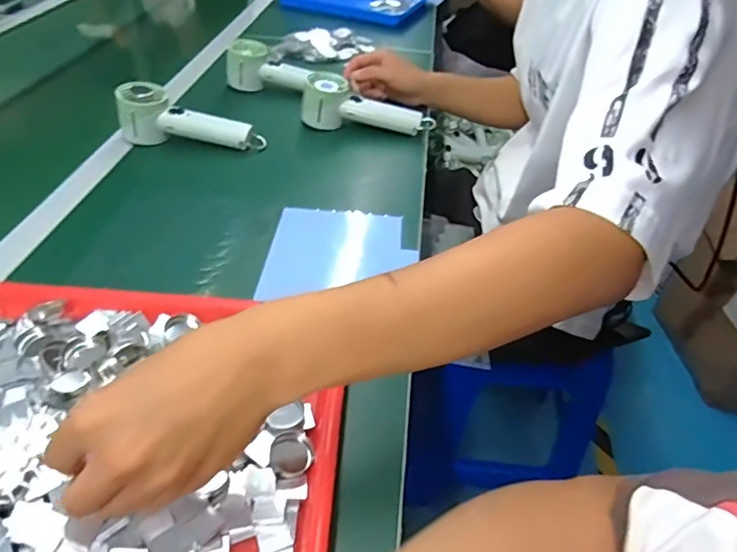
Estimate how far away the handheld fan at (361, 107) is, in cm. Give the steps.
Endpoints: (301, 113), (435, 122)
Real size ≈ 19.8 cm
Apparent size = sqrt((435 - 301)^2 + (122 - 113)^2) = 134 px
Focal length ≈ 500 px
Depth = focal length * real size / apparent size = 500 * 19.8 / 134 = 73.9 cm
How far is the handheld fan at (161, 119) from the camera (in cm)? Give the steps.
Endpoints: (120, 130), (264, 137)
Real size ≈ 19.3 cm
Apparent size = sqrt((264 - 120)^2 + (137 - 130)^2) = 144 px
Depth = focal length * real size / apparent size = 500 * 19.3 / 144 = 67.0 cm
